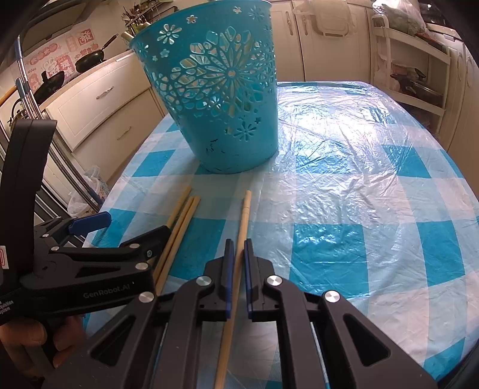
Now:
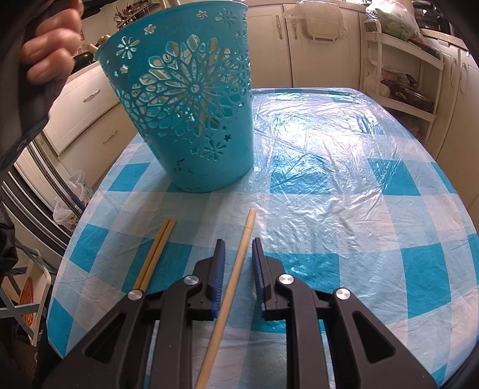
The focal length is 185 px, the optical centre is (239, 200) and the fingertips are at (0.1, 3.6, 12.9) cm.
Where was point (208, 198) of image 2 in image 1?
[238, 178]
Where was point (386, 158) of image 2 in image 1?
[398, 144]
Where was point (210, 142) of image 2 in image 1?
[243, 124]
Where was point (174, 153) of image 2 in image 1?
[208, 133]
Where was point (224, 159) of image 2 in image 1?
[255, 140]
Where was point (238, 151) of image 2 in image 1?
[266, 134]
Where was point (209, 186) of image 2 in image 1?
[239, 166]
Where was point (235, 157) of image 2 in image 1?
[264, 139]
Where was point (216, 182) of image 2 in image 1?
[246, 163]
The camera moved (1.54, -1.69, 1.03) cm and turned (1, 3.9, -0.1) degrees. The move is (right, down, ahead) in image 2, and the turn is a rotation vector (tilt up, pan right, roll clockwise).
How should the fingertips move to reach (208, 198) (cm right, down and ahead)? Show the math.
Same point in image 1: (238, 178)
Lens distortion: small
Without the rotation = (238, 178) rotated by (-1, -3.9, 0.1) degrees = (225, 181)
Parallax in x = 225 − 208 = 17 px
Pixels from centre = 225 − 239 = -14 px
Depth = (focal length × move right − pixels from centre × move ahead) / parallax = (185 × 1.54 − (-14) × 1.03) / 17 = (284.9 − (-14.42)) / 17 = 299.32 / 17 = 17.6 cm
Right of the camera = (x − centre x) × depth / focal length = (208 − 239) × 17.6 / 185 = -2.9 cm
Down from the camera = (y − centre y) × depth / focal length = (198 − 200) × 17.6 / 185 = -0.2 cm
Offset = (right, down, depth) − fingertips = (-2.9, -0.2, 17.6) − (0.1, 3.6, 12.9) = (-3.0, -3.8, 4.7) cm
Between the fingers? no
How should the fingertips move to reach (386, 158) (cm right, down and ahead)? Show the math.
Same point in image 1: (398, 144)
Lens distortion: too large to triangulate
Depth ≈ 16.1 cm
Right of the camera ≈ 17.3 cm
Down from the camera ≈ -4.9 cm
Offset = (right, down, depth) − fingertips = (17.3, -4.9, 16.1) − (0.1, 3.6, 12.9) = (17.2, -8.5, 3.2) cm
Between the fingers? no
